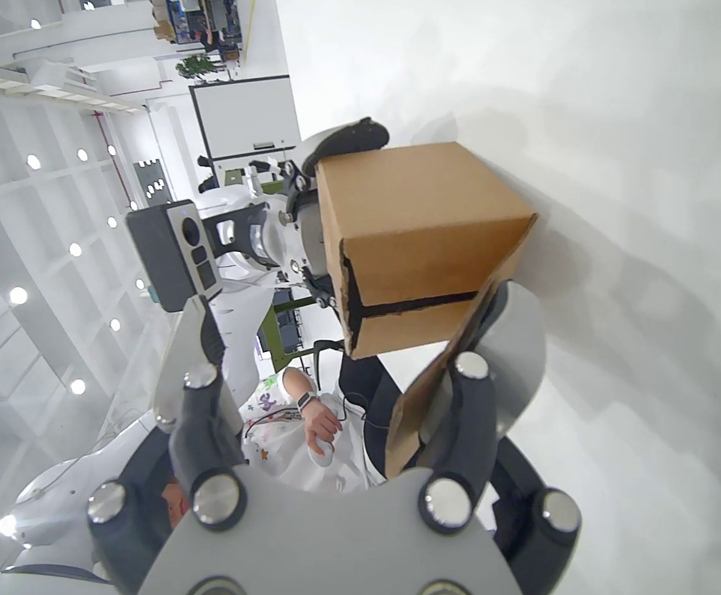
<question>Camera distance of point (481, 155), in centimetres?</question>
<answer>15.7 cm.</answer>
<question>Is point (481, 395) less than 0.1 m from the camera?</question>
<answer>Yes.</answer>
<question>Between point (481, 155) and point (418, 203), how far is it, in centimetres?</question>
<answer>5.8 cm.</answer>
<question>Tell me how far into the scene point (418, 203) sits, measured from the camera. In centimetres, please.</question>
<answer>13.0 cm.</answer>
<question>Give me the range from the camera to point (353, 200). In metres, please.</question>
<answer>0.133 m.</answer>
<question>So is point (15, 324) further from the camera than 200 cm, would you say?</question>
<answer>Yes.</answer>
